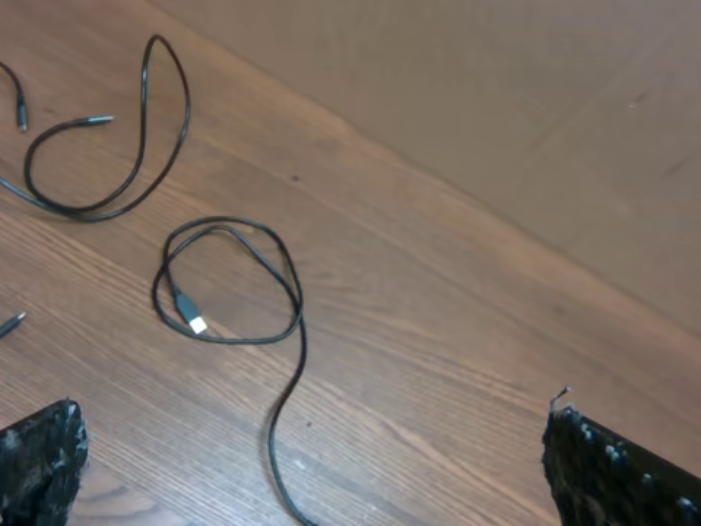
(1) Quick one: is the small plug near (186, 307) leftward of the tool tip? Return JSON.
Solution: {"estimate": true}
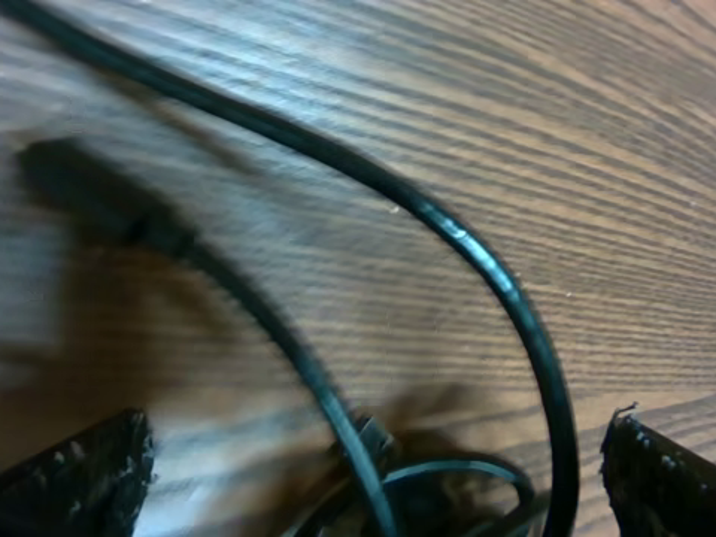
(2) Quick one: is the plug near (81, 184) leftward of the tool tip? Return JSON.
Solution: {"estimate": true}
